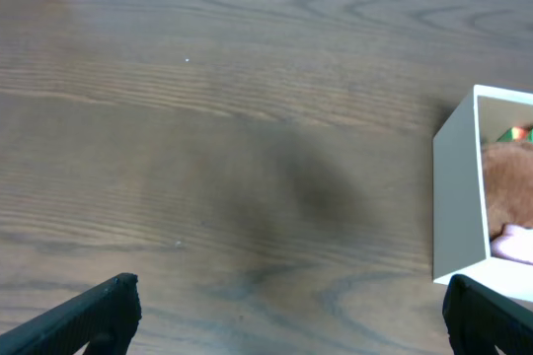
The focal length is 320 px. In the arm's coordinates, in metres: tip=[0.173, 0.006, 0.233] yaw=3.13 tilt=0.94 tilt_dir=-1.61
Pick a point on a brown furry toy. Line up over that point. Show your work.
Brown furry toy: at (520, 178)
Going straight down, the gripper lands at: (276, 329)
Error right in the image ≈ 0.219 m
Error up in the image ≈ 0.122 m
Image right, in the arm's axes = (cos(yaw), sin(yaw)) = (cos(3.13), sin(3.13)) = (-1.000, 0.012)
Image up, in the arm's axes = (-sin(yaw), cos(yaw)) = (-0.012, -1.000)
Move = error right × image right + error up × image up = 0.219 × (-1.000, 0.012) + 0.122 × (-0.012, -1.000) = (-0.220, -0.119) m
Target = tip + move = (0.173, 0.006) + (-0.220, -0.119) = (-0.047, -0.113) m
Length of the move = √((-0.220)² + (-0.119)²) = 0.250 m
Lined up before the move (within 0.02 m)? 0.250 ≥ 0.02, so no
